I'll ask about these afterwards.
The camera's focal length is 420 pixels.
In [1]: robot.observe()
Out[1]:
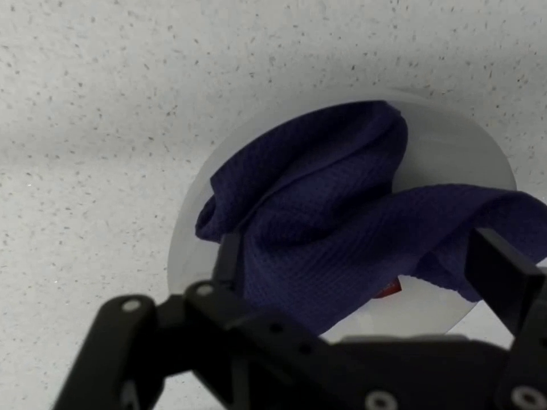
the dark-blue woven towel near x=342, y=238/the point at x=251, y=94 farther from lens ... The point at x=251, y=94
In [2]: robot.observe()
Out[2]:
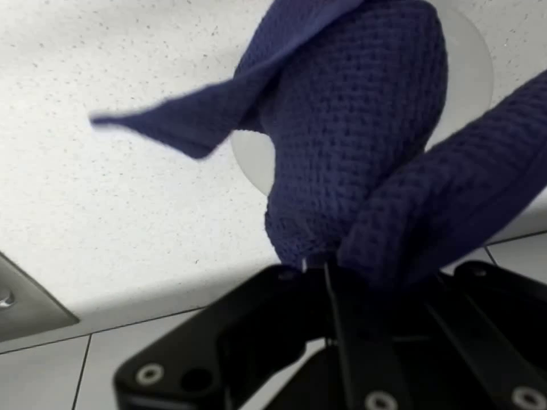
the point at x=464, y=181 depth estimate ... 0.111 m
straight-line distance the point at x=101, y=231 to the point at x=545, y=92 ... 0.483 m
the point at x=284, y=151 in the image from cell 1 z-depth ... 0.224 m
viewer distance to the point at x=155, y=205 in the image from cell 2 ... 0.475 m
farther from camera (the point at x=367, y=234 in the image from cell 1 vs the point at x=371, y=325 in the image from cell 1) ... The point at x=371, y=325 in the image from cell 1
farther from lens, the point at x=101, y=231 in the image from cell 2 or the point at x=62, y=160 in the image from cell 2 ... The point at x=101, y=231 in the image from cell 2
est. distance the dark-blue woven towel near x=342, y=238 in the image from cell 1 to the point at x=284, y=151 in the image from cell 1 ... 0.056 m
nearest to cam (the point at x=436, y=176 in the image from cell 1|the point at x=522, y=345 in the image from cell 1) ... The point at x=522, y=345 in the image from cell 1
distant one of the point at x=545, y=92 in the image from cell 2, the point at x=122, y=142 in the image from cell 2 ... The point at x=122, y=142 in the image from cell 2
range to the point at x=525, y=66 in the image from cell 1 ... 0.276 m
